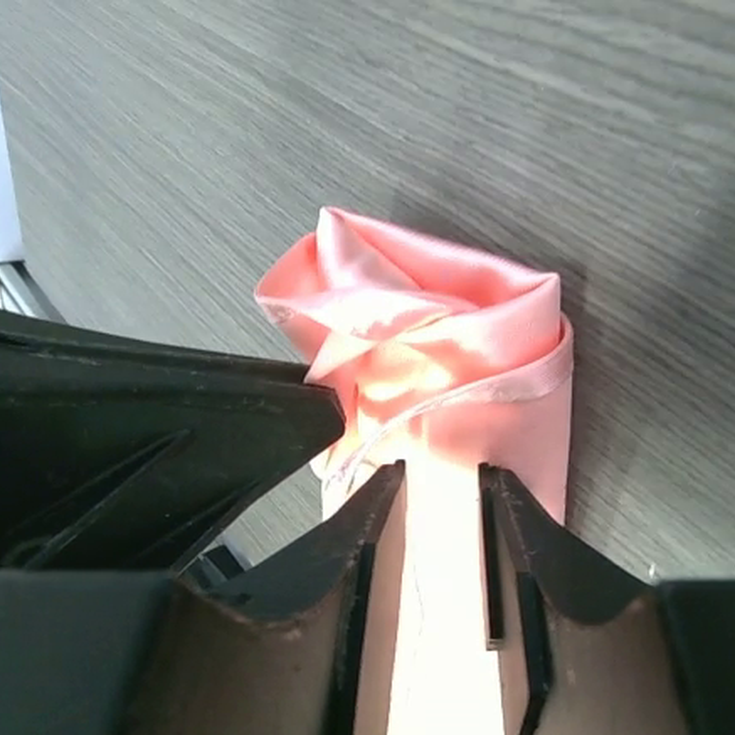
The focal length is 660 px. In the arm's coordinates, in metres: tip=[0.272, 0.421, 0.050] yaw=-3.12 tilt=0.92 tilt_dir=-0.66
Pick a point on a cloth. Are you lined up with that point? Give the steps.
Cloth: pixel (439, 340)
Spot straight below the gripper: (443, 481)
Error right in the picture ≈ 0.000 m
Error up in the picture ≈ 0.033 m
Picture right, in the arm's axes = (cos(yaw), sin(yaw)) = (cos(-3.12), sin(-3.12)) = (-1.000, -0.022)
Picture up, in the arm's axes = (-sin(yaw), cos(yaw)) = (0.022, -1.000)
Move = error right × picture right + error up × picture up = 0.000 × (-1.000, -0.022) + 0.033 × (0.022, -1.000) = (0.001, -0.033) m
New position = tip + move = (0.272, 0.421) + (0.001, -0.033) = (0.273, 0.388) m
Distance to move = √(0.001² + (-0.033)²) = 0.033 m
Lined up (within 0.02 m)? 0.033 ≥ 0.02, so no
